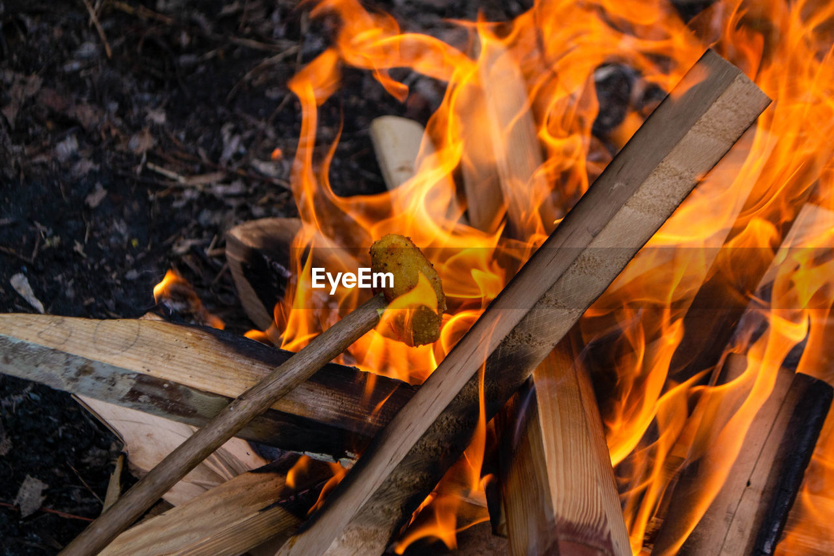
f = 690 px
From the viewpoint of this photo, the split wood piece @ (538, 309) is 0.38 meters away.
